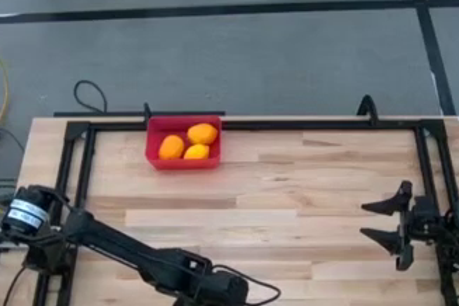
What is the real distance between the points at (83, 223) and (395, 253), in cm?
57.3
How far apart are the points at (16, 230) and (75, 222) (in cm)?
8.9
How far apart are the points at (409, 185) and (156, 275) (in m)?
0.529
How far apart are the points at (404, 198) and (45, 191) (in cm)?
66.6
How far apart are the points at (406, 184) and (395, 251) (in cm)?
14.4
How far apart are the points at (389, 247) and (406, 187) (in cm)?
12.8
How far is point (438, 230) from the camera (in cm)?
85.4
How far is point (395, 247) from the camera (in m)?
0.849
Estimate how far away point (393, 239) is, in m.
0.852
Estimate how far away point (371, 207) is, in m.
0.921
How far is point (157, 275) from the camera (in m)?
0.746
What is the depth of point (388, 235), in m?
0.867
